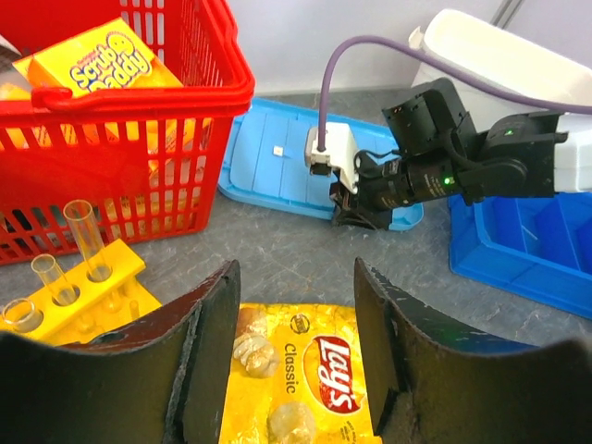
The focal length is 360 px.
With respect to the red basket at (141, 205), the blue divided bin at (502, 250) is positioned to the right in the frame.
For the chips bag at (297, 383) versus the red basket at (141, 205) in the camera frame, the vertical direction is down.
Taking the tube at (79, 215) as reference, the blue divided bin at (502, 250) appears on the right side in the photo.
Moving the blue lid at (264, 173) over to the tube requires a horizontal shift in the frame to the left.
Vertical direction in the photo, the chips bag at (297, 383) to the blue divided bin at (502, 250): up.
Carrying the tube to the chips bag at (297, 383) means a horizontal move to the right in the frame.
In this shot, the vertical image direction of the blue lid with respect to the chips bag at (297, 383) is up.
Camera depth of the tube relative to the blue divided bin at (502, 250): closer.
